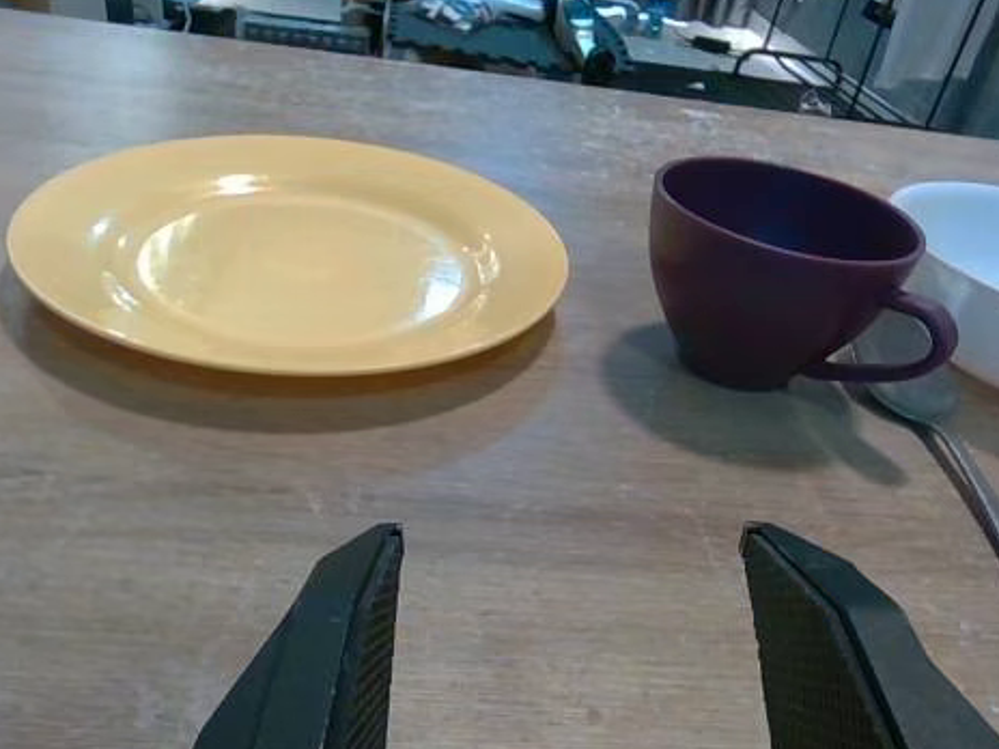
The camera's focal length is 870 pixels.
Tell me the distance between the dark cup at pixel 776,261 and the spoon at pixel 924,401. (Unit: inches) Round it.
4 in
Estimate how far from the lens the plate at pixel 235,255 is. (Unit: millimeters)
346 mm
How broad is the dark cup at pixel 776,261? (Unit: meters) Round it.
0.08 m
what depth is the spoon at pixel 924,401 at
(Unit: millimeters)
324 mm
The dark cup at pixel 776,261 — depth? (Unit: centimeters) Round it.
27 cm
